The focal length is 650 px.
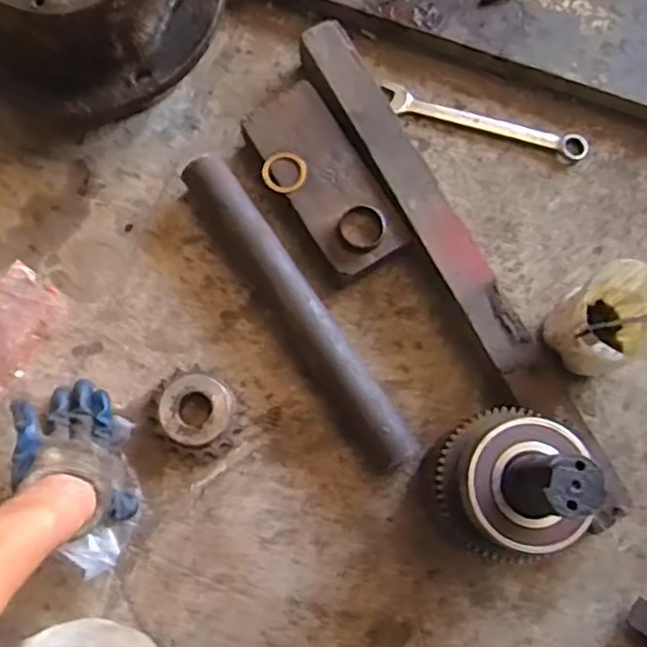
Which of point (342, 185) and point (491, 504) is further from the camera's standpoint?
point (342, 185)

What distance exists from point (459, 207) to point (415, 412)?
0.793 feet

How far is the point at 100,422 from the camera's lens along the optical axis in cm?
67.5

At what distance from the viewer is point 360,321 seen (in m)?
0.72

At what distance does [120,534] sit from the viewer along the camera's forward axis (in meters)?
0.66

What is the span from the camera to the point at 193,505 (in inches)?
26.63

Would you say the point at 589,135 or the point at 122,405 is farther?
the point at 589,135

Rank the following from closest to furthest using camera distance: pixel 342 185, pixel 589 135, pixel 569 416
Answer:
pixel 569 416 < pixel 342 185 < pixel 589 135

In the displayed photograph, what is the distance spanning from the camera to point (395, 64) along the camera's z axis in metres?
0.80

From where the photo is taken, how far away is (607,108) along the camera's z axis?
31.04 inches

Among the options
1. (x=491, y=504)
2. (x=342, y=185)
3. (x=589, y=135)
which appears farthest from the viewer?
(x=589, y=135)

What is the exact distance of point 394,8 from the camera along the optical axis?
779mm

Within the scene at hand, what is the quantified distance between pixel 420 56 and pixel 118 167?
0.39 meters

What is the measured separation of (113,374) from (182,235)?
17.5 cm

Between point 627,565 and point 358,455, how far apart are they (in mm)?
295

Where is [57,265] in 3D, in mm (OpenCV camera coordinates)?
(-301, -65, 740)

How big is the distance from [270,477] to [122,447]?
0.16 m

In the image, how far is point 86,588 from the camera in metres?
0.65

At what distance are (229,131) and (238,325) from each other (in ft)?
0.78

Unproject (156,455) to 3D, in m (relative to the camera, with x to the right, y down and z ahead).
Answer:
(-0.174, 0.138, 0.681)

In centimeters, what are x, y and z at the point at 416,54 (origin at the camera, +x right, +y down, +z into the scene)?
(11.6, -33.5, 81.3)

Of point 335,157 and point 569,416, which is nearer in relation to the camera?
point 569,416

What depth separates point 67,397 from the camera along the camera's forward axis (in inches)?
26.76
